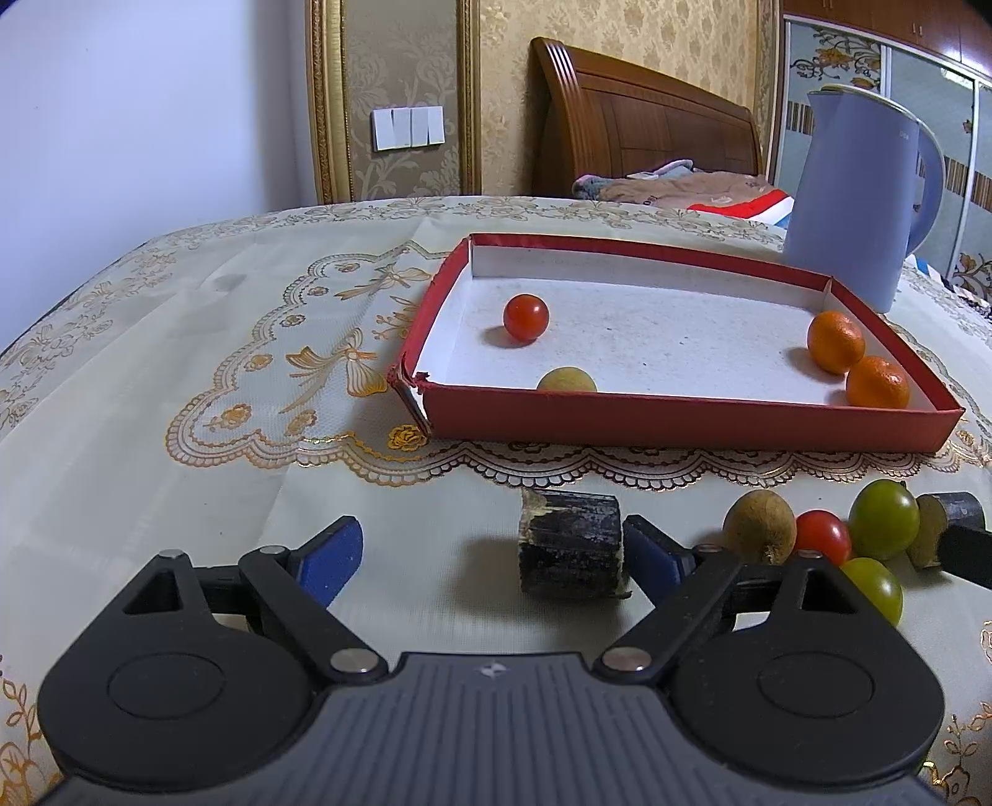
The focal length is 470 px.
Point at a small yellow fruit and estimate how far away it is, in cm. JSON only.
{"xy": [563, 376], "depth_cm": 19.7}
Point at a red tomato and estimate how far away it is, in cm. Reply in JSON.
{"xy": [821, 530], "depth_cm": 13.3}
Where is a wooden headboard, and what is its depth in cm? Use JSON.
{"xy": [618, 118], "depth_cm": 116.2}
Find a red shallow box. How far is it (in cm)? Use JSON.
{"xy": [690, 342], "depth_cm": 27.1}
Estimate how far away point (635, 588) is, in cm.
14.2
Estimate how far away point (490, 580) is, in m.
0.146
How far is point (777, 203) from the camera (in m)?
1.379
